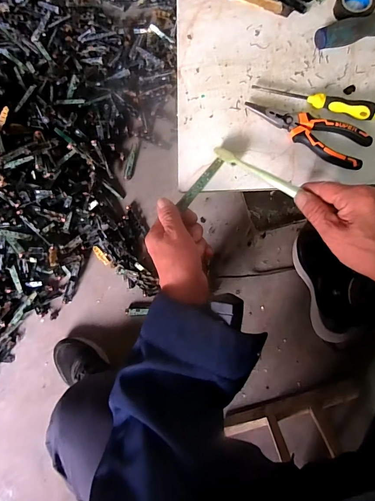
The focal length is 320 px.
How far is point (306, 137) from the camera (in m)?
0.403
